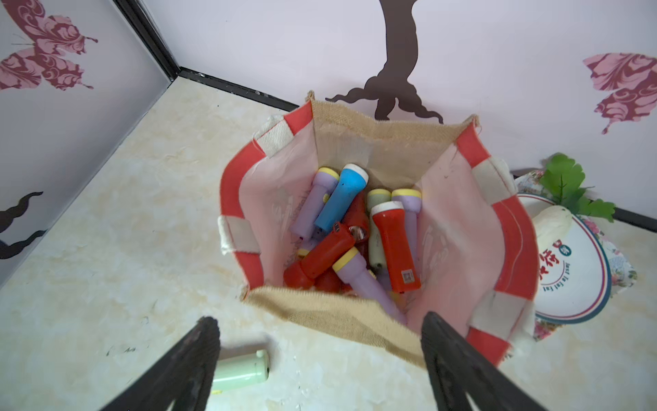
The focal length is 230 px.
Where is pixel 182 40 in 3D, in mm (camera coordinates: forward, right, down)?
(536, -318, -341)

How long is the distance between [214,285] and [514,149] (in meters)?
0.619

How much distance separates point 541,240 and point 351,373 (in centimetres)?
35.6

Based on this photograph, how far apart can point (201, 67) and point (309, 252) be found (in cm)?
53.0

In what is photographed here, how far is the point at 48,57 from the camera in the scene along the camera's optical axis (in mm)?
427

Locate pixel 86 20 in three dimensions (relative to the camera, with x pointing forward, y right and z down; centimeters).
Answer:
(45.7, -46.5, -32.8)

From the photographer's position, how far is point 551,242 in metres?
0.371

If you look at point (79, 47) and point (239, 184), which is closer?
point (239, 184)

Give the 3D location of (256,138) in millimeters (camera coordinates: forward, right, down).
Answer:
(243, -66, -58)

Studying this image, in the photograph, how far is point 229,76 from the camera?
22.59 inches

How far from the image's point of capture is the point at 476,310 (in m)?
0.201

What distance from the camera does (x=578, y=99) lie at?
0.353 metres

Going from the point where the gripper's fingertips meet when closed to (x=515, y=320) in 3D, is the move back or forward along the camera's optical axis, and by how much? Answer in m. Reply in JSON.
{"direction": "forward", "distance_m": 0.077}

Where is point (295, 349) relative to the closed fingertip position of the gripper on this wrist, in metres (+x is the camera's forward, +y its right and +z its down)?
(0.271, -0.039, 0.175)

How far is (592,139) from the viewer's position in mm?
392

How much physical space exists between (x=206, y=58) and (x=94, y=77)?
0.233 m

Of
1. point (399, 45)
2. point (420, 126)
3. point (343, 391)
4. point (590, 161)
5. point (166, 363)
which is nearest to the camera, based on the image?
point (166, 363)

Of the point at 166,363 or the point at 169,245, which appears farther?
the point at 169,245

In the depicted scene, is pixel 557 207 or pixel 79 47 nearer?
pixel 557 207

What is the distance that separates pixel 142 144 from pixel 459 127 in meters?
0.624

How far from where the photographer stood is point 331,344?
0.367 m

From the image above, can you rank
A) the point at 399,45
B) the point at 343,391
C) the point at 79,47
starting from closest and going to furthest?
1. the point at 343,391
2. the point at 399,45
3. the point at 79,47

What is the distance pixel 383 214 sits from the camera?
34.6 centimetres

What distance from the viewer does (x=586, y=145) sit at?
40.2 cm

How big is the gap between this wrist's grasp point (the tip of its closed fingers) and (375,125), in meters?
0.209

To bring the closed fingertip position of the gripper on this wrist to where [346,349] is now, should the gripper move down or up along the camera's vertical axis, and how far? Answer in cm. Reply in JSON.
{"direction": "down", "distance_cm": 17.3}

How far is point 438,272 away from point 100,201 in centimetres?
63.8
